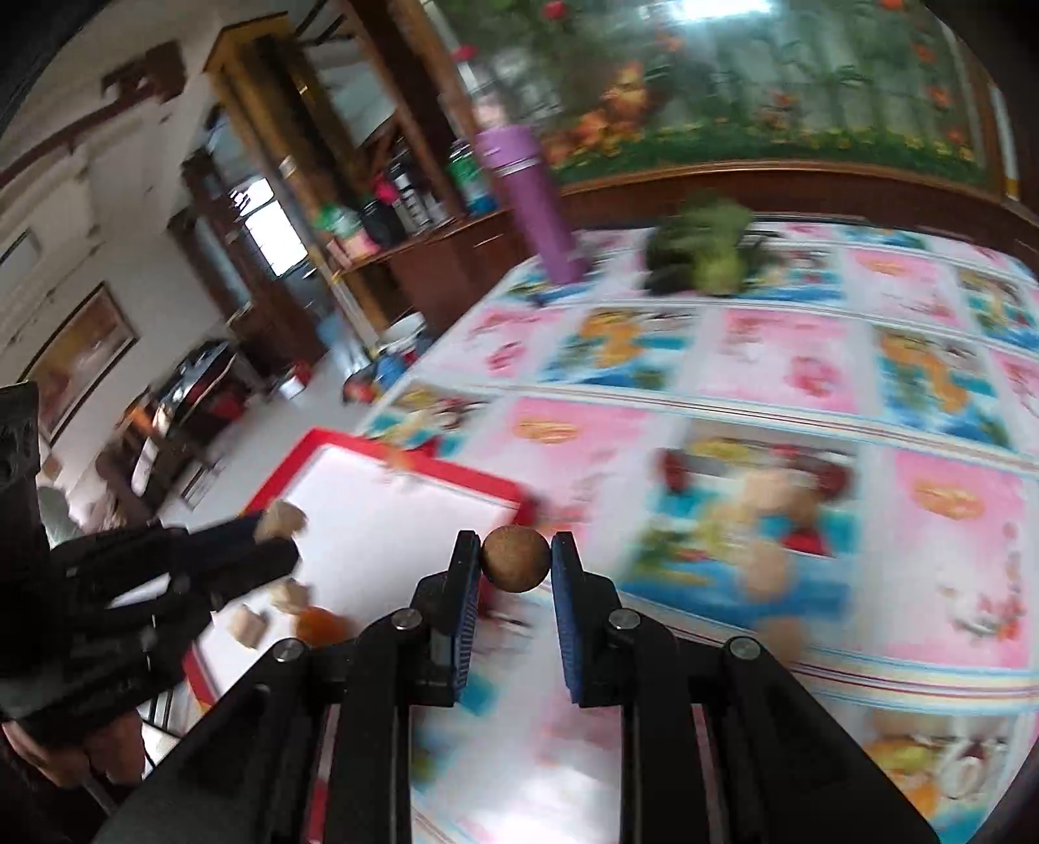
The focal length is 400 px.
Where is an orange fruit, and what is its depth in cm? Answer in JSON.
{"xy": [322, 627], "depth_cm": 19.9}
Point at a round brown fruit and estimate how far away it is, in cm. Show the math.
Position in the image: (515, 559)
Edge pixels: (516, 525), (516, 593)
Apparent span = 593 - 525 = 68 px
Physical span: about 2.1 cm
Depth = focal length * physical span / apparent span = 400 * 2.1 / 68 = 12.4 cm
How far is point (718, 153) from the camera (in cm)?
84.0
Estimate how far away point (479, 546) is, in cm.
11.5
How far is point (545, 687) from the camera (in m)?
0.164
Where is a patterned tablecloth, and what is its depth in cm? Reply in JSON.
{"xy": [747, 364], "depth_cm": 25.9}
